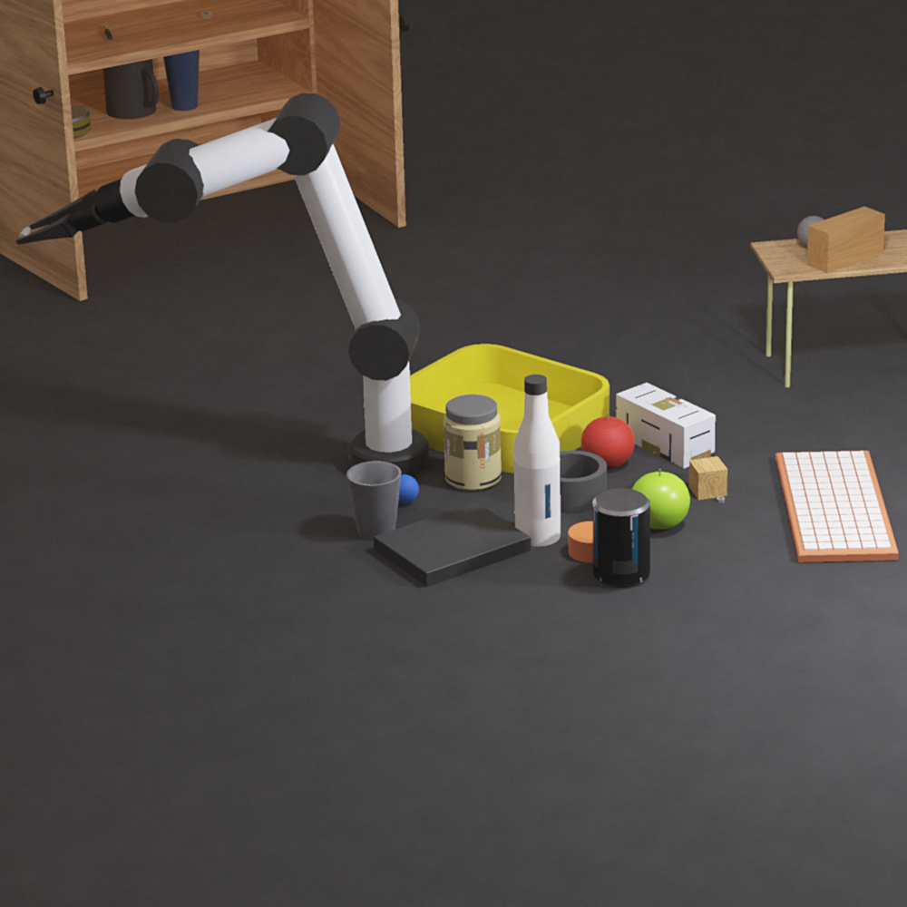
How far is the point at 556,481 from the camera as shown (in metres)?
3.846

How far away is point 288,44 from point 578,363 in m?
1.040

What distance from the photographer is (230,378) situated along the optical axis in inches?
172.36

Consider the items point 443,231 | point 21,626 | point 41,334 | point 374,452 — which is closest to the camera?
point 21,626

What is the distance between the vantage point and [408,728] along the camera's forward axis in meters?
3.469

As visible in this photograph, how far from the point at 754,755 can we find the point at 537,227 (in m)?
1.678

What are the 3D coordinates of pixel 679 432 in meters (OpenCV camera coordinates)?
(0.314, -0.030, 4.052)

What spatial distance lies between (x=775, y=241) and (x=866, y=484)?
51.4 centimetres

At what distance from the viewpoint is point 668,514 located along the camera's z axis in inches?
152.31

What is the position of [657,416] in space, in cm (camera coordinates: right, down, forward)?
(28.5, -5.1, 408.2)

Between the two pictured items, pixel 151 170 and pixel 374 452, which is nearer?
pixel 151 170

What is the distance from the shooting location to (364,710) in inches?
138.14

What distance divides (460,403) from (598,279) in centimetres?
74.3

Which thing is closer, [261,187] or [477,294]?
[477,294]

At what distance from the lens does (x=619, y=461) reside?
4.051m

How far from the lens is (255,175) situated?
12.708 feet

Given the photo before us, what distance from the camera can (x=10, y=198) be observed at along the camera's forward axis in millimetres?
4751
